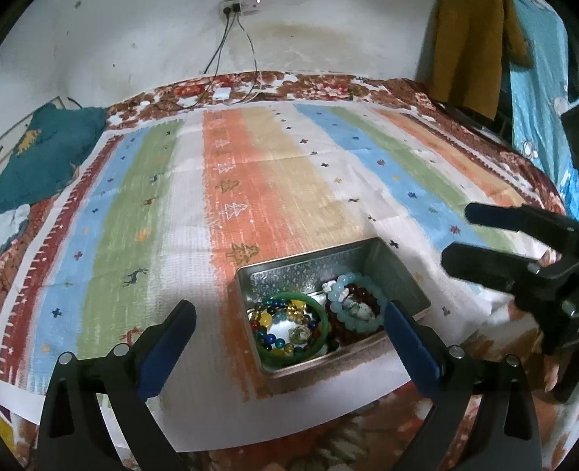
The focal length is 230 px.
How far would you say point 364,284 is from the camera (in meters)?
0.24

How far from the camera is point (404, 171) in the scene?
1.522 feet

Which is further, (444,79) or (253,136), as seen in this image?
(444,79)

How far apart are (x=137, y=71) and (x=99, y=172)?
0.71m

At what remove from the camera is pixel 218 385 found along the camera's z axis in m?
0.17

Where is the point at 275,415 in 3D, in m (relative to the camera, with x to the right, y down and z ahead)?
(-0.012, 0.150, 0.152)

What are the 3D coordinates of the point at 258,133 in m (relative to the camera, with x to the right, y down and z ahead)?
(-0.080, -0.260, 0.553)

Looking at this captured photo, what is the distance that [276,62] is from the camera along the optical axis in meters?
0.91

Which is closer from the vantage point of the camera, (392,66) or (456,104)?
(456,104)

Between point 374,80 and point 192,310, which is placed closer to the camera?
point 192,310

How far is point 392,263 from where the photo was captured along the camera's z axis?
199mm

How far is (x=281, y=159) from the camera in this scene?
0.46 meters

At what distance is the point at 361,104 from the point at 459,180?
59.4cm

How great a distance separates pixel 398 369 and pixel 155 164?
0.56m

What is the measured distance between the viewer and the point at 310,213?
0.34 meters

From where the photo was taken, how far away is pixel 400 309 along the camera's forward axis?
0.10 metres

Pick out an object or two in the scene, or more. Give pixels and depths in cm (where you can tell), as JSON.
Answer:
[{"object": "striped cloth", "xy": [247, 177], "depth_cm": 40.3}, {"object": "multicoloured bead bracelet", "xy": [264, 331]}, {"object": "grey metal tin", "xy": [398, 268], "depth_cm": 19.1}, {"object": "pale blue bead bracelet", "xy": [345, 287]}, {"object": "floral bedspread", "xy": [323, 83], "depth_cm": 92.6}, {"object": "green bangle", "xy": [321, 312]}]

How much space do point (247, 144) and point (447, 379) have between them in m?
0.54
